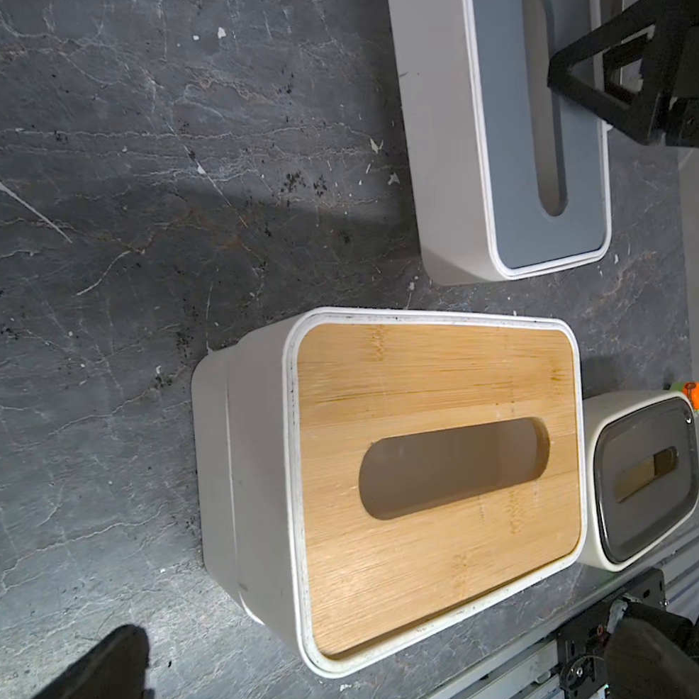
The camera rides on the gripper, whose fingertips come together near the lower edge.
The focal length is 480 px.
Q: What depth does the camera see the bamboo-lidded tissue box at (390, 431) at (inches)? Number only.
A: 7.3
